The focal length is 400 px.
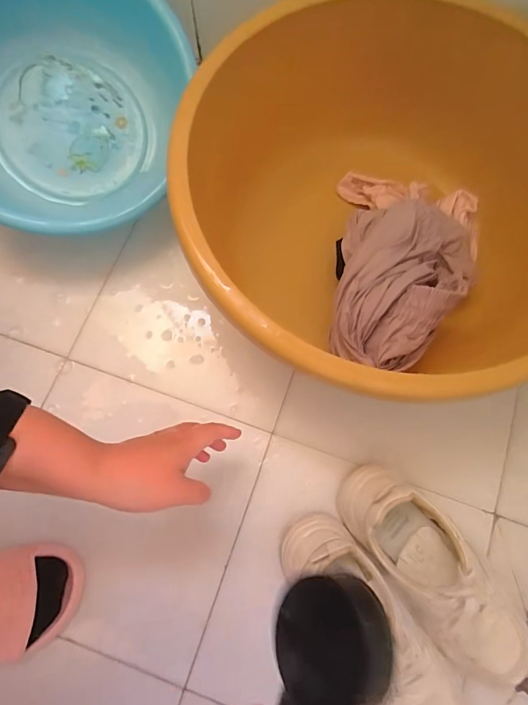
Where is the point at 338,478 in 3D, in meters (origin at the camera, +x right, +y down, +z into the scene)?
(0.094, 0.159, 0.500)

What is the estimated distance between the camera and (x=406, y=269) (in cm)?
46.4

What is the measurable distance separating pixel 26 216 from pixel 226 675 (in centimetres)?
58.8

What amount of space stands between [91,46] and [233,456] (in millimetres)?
600

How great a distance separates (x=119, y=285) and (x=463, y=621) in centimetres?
57.4

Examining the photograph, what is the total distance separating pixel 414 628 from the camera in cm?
39.5

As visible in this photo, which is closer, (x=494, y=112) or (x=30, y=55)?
(x=494, y=112)

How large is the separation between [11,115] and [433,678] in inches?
34.17

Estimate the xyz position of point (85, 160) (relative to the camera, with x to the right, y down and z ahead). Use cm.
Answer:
(-26.8, -28.7, 59.8)

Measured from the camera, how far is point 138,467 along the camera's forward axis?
326 mm

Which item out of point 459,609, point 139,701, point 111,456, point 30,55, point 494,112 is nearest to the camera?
point 111,456

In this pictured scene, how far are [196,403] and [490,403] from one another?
1.298 feet

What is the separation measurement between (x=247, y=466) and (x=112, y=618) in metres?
0.237

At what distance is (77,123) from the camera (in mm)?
587

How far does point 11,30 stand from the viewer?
0.533m

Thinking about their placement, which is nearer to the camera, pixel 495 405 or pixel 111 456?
pixel 111 456

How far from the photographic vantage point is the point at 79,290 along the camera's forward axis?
581 mm

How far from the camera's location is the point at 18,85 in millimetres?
559

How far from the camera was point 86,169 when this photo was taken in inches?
23.67

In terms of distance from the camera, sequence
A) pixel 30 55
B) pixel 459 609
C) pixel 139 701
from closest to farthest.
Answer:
pixel 459 609
pixel 139 701
pixel 30 55

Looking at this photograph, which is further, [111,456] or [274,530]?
[274,530]

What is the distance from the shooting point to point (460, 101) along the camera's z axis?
500mm

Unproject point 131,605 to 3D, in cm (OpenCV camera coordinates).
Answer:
(-16.1, 30.6, 48.2)
